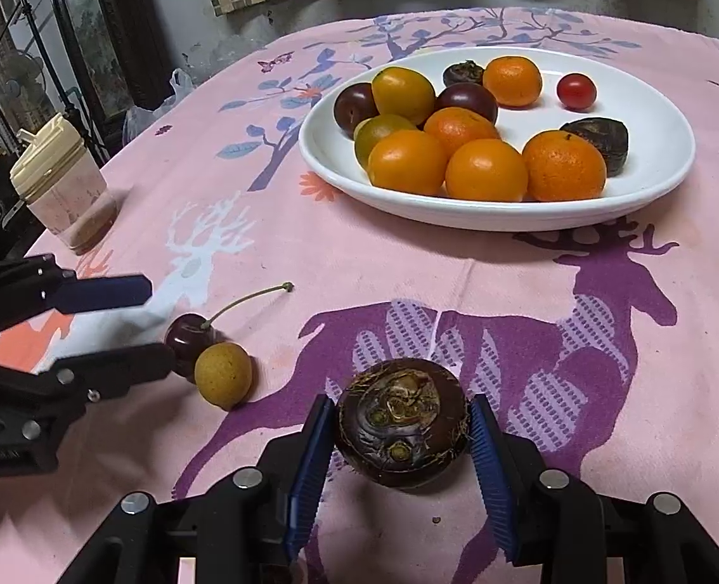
distance camera pixel (548, 490)
In cm, please. Roughly is fine.
=> 7
distance camera pixel (584, 8)
In cm, please. Roughly is fine.
=> 67
distance camera pixel (413, 519)
In cm, please. Roughly is fine.
=> 11
distance camera pixel (245, 54)
In cm, please. Roughly is fine.
=> 105
distance camera pixel (527, 30)
In cm, please. Roughly is fine.
=> 38
distance camera pixel (430, 199)
In cm, please. Roughly is fine.
=> 15
